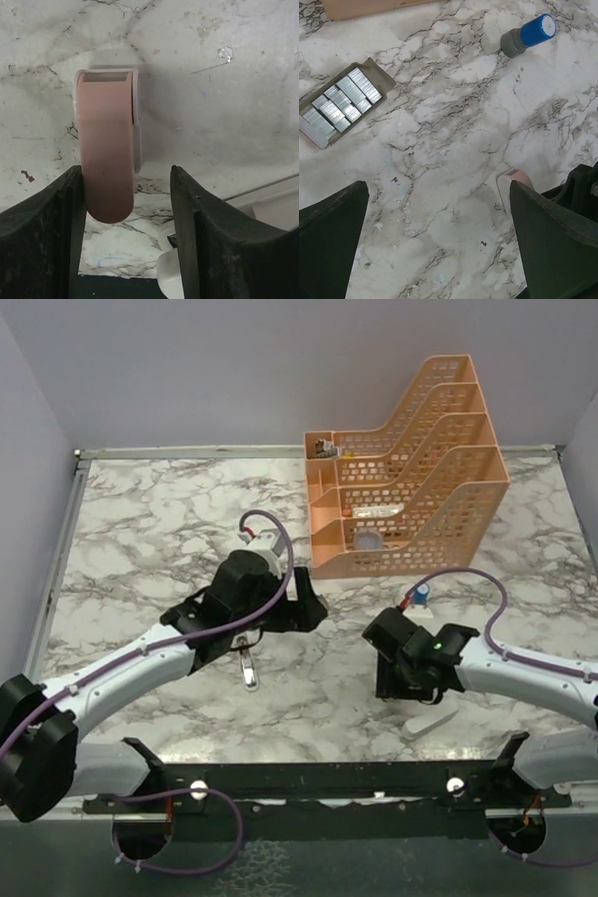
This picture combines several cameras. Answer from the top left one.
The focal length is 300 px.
Whats the length of the pink stapler seen at <105, 146>
Measure in inches. Answer: ~2.8 in
Estimate the distance from the camera to the pink stapler seen at <105, 146>. Measure in inches. Answer: ~5.0 in
